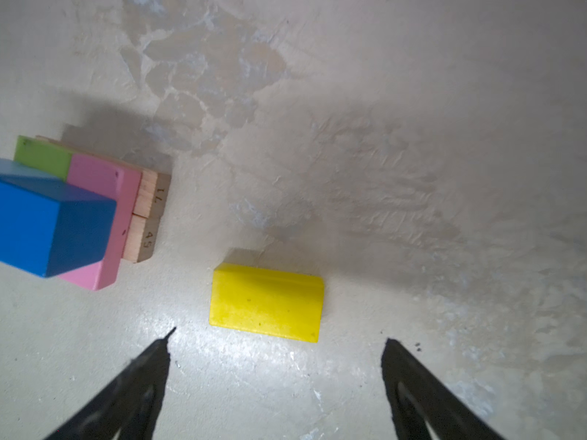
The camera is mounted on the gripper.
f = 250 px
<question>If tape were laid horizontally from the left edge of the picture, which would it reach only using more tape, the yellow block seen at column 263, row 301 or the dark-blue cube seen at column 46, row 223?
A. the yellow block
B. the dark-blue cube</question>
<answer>A.</answer>
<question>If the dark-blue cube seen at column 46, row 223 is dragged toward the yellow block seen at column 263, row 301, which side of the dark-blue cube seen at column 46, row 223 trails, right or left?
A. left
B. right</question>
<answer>A.</answer>
